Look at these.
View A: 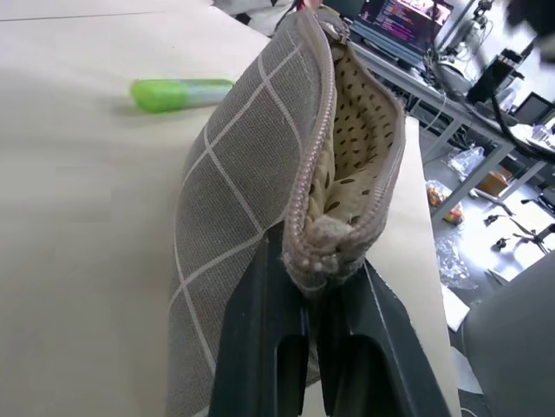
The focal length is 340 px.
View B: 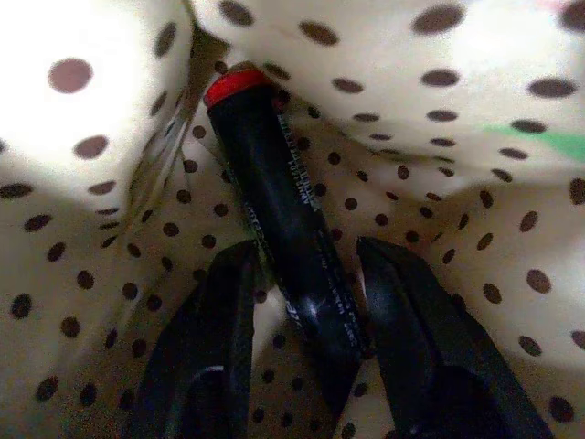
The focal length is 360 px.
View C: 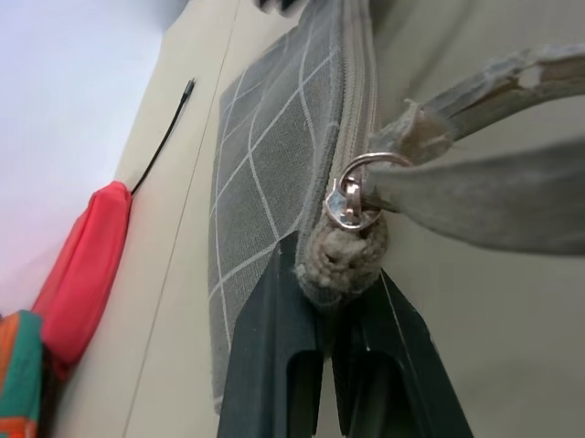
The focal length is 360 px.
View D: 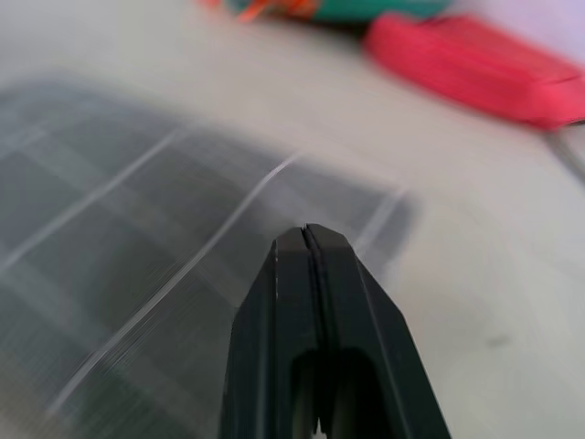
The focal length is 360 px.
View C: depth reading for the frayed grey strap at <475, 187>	5 centimetres
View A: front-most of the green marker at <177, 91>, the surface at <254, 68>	the surface at <254, 68>
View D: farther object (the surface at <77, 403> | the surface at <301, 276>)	the surface at <77, 403>
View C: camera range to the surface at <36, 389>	31 centimetres
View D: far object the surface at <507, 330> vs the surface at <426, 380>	the surface at <507, 330>
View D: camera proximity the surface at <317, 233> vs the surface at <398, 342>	the surface at <398, 342>
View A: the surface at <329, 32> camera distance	13 centimetres
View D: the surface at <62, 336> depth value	10 centimetres
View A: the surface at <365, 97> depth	12 centimetres
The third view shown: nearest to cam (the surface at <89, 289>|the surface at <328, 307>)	the surface at <328, 307>
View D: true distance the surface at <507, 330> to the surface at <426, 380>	12 centimetres
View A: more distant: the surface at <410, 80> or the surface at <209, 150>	the surface at <410, 80>
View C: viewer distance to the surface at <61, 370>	35 centimetres
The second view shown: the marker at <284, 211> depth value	10 centimetres
